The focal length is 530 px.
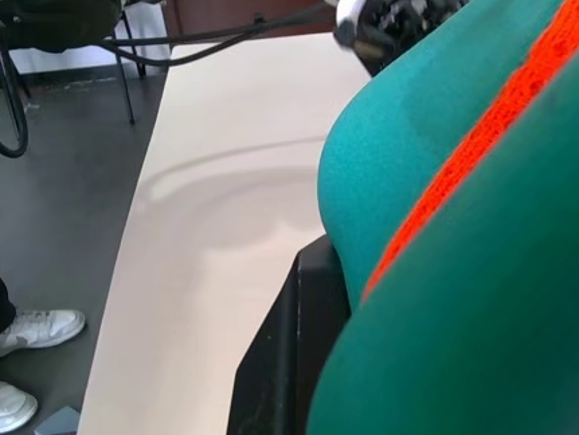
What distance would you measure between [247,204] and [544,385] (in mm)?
363

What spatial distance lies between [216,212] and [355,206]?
1.105ft

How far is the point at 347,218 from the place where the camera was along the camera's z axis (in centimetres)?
7.3

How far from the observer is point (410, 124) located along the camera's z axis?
0.227ft

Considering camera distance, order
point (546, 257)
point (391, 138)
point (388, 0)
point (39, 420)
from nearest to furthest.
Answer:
point (546, 257), point (391, 138), point (388, 0), point (39, 420)

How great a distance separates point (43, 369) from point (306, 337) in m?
1.073

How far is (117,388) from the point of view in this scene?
0.291 metres

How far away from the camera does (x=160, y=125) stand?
0.516 m

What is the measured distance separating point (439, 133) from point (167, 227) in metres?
0.347

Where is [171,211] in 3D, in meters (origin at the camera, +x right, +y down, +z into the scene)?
(-0.089, -0.005, 0.409)

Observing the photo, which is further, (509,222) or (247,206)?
(247,206)

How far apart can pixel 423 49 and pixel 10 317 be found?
3.558ft

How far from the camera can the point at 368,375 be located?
56 millimetres

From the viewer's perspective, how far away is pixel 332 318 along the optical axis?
0.069 m

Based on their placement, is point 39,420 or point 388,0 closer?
point 388,0

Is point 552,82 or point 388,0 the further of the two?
point 388,0

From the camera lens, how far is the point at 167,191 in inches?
16.99

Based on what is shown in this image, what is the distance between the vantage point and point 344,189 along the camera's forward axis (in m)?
0.076

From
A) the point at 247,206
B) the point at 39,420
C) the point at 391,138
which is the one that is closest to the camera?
the point at 391,138

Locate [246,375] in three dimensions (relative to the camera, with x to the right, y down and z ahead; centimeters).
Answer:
(-0.6, 2.1, 7.0)

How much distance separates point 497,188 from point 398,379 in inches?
0.85

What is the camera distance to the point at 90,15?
31.3 centimetres

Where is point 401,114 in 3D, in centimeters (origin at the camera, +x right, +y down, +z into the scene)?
(1.5, -1.4, 7.1)
